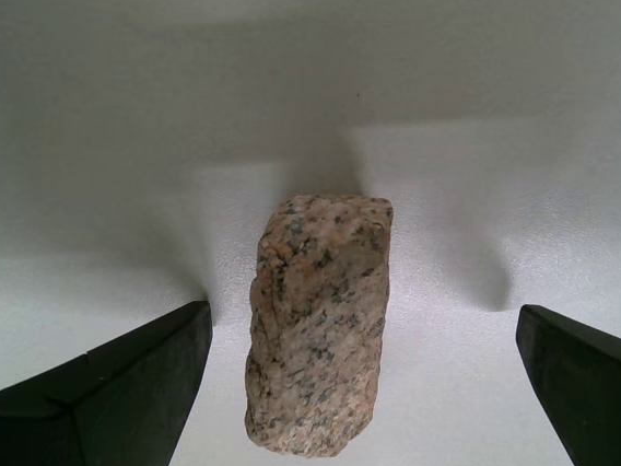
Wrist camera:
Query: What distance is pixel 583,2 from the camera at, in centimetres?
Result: 9.3
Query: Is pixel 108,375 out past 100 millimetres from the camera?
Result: no
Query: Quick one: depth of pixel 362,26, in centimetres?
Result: 9.5
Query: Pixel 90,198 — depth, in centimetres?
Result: 10.9
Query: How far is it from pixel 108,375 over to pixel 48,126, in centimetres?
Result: 6.5
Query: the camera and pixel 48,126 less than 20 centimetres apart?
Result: yes
